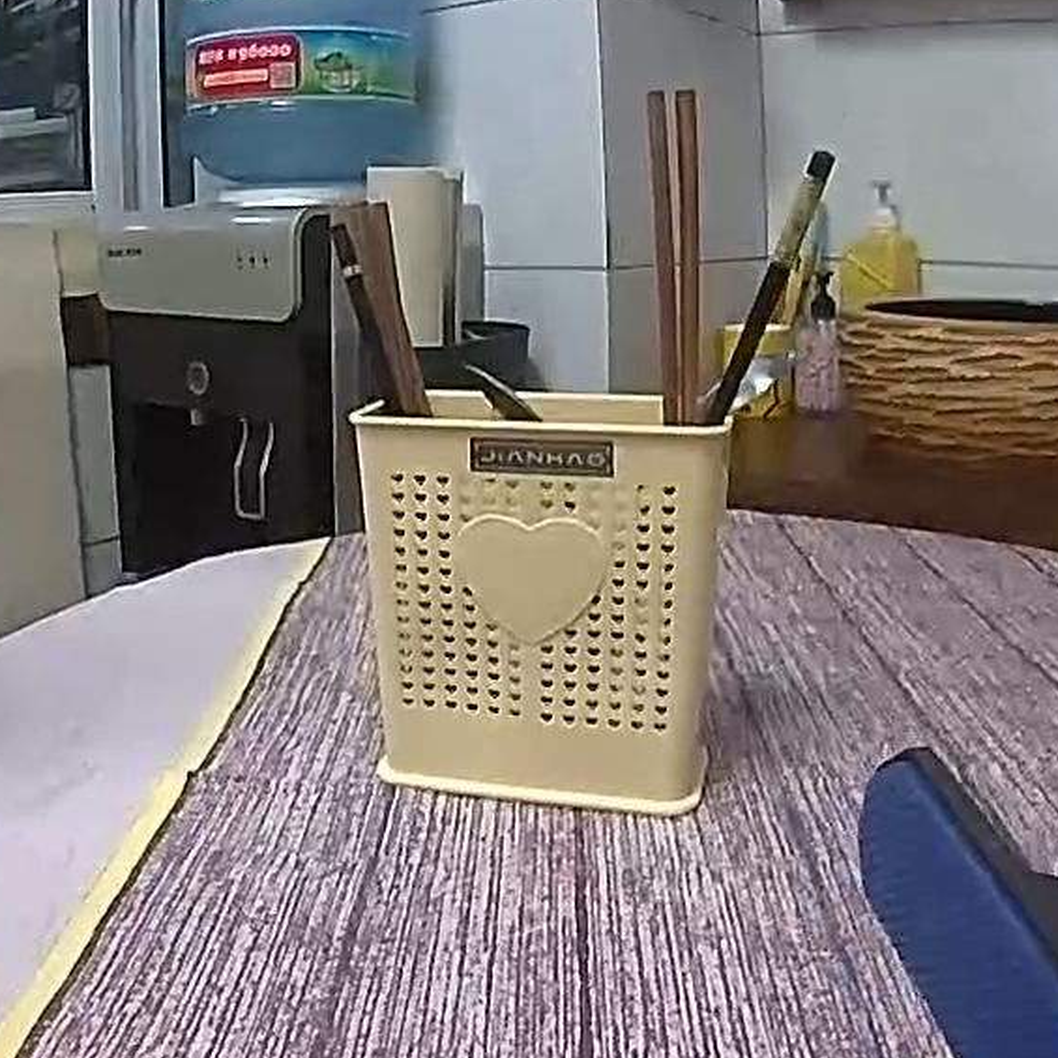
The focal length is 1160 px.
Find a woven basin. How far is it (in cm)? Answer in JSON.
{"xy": [950, 379], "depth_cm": 90.1}
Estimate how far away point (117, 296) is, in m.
1.209
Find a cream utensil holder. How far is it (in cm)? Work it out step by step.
Location: (543, 564)
Edges: (372, 588), (712, 609)
Span in the image = √((712 − 372)² + (609 − 588)²) = 341 px
Actual span ≈ 12.9 cm
Distance from the camera = focal length × actual span / span in the image = 1160 × 12.9 / 341 = 43.9 cm
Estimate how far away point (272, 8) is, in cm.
107.9
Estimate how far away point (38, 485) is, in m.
1.224
